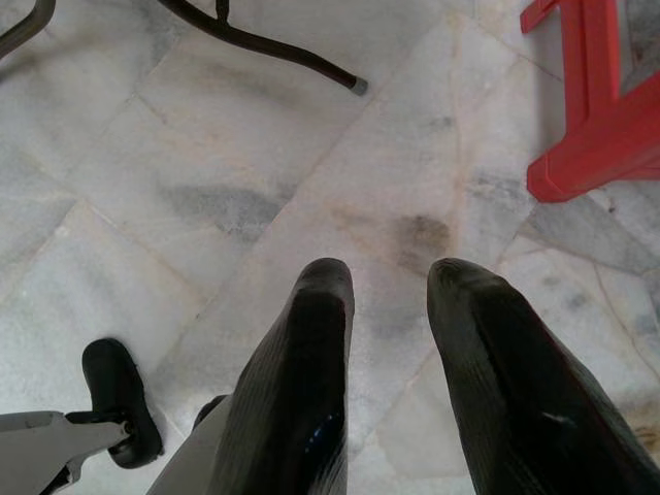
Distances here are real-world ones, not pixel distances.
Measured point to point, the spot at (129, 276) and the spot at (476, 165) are 58.8 cm apart.
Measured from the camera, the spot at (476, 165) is 68.3 cm away.
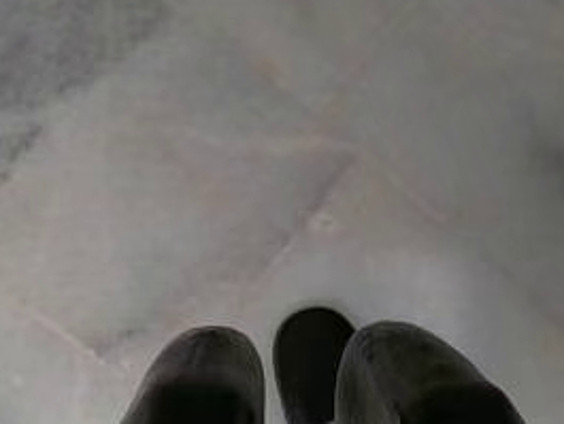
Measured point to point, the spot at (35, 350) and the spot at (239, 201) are 19.7 cm apart.
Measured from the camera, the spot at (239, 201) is 67.4 cm away.
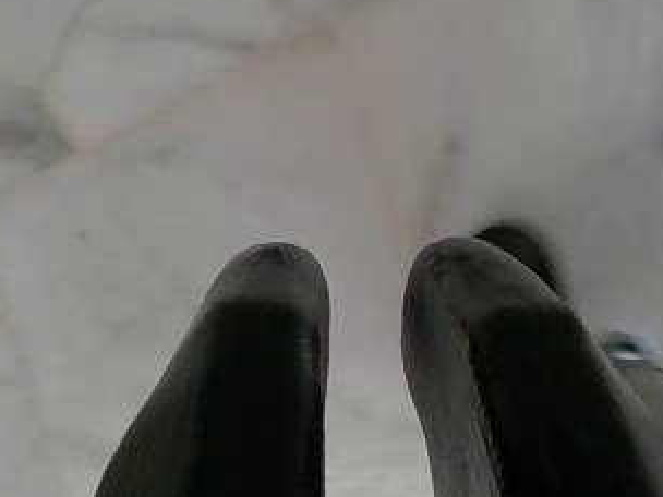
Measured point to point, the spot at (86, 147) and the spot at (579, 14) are 38.9 cm apart.
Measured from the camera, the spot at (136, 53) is 68.3 cm away.
